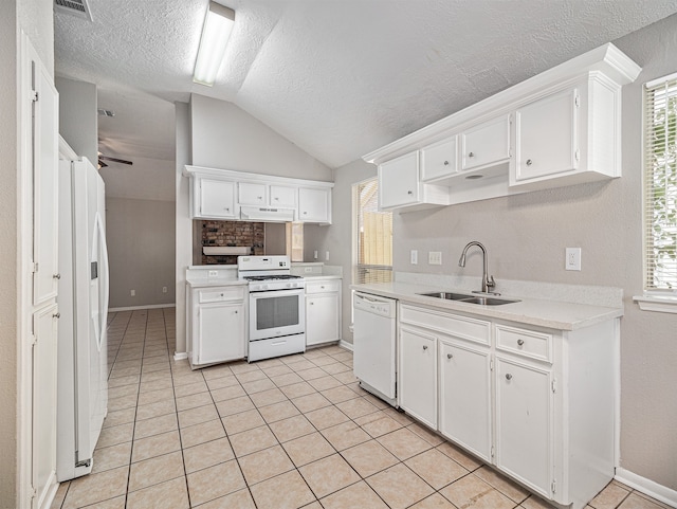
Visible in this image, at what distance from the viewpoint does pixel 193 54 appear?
121 inches

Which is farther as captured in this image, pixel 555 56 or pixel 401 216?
pixel 401 216

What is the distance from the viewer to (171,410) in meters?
2.65

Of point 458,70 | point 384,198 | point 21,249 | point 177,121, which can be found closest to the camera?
point 21,249

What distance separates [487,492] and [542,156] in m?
1.84

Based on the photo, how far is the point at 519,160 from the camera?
193 cm

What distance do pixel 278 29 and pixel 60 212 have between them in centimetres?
210

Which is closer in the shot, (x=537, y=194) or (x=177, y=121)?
(x=537, y=194)

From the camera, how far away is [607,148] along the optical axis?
1.72 m

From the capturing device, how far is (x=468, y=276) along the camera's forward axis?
266 cm

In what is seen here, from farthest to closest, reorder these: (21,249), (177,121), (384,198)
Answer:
1. (177,121)
2. (384,198)
3. (21,249)

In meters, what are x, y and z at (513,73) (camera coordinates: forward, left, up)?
(2.12, -1.13, 1.17)

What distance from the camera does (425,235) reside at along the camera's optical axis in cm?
310

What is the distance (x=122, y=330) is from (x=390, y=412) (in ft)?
15.4

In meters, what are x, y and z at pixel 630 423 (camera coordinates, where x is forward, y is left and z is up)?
(1.76, -1.58, -0.91)

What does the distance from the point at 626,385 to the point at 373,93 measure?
8.84 feet

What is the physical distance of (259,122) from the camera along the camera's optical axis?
4.32 meters

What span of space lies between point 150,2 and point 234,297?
8.76 ft

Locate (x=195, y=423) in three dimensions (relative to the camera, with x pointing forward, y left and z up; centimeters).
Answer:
(244, 107, -126)

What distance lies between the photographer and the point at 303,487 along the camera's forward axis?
1.77 meters

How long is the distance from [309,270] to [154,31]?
3093 millimetres

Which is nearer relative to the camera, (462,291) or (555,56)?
(555,56)

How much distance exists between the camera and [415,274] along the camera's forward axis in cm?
320
